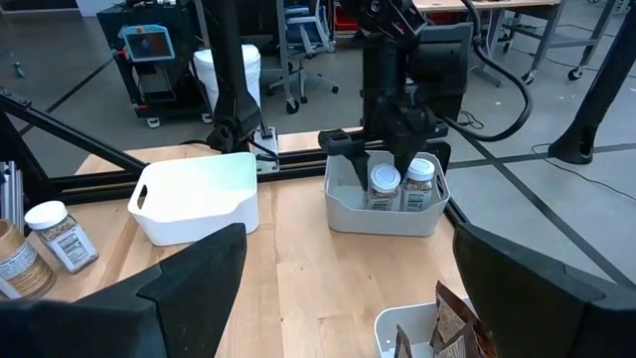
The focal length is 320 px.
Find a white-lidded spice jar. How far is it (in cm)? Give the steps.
Position in the image: (58, 230)
Endpoints: (38, 204), (85, 266)
Size in pixels = sqrt((85 - 38)^2 + (266 - 204)^2) = 78 px
Real size: about 11.1 cm
Depth = focal length * real size / size in pixels = 320 * 11.1 / 78 = 45.5 cm
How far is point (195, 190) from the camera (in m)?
0.609
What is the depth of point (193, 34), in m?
2.496
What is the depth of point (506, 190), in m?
1.927
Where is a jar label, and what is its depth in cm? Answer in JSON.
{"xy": [72, 247], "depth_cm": 46.1}
